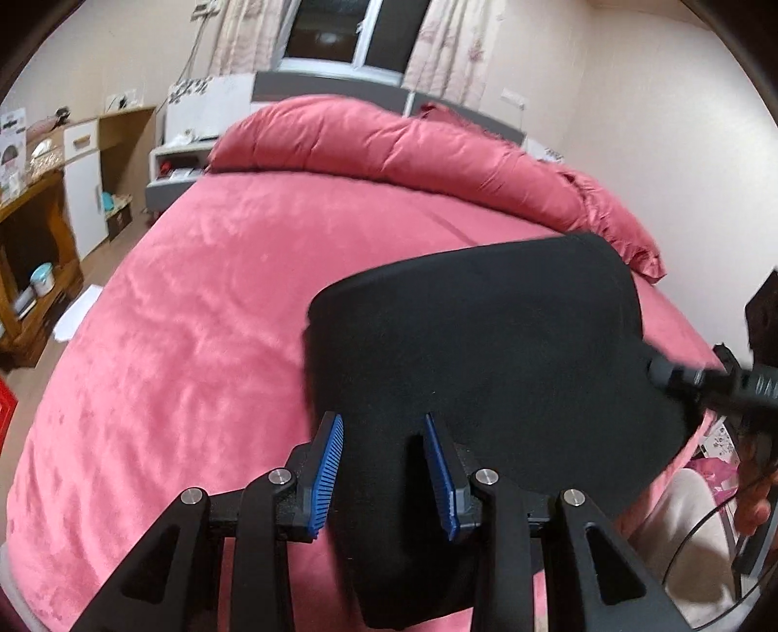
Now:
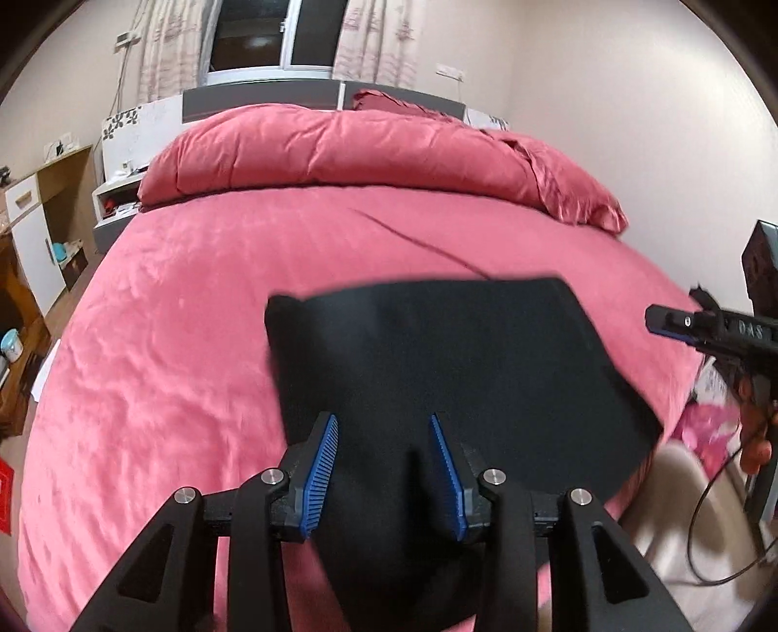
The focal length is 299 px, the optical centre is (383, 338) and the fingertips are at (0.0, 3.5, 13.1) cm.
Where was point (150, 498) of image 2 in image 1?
[214, 434]
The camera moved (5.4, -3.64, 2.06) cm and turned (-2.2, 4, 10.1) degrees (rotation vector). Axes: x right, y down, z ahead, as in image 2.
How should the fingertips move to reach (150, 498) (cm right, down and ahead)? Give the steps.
Same point in image 1: (214, 434)
Lens distortion: too large to triangulate
Depth by eye ~ 13.9 cm
Right of the camera ~ -16.3 cm
Down from the camera ~ 11.2 cm
From the fingertips = (right, down, depth) - fingertips = (-16.3, 11.2, 13.9) - (0.0, 3.5, 13.1) = (-16.3, 7.7, 0.8) cm
Is that point where the fingertips would close? no
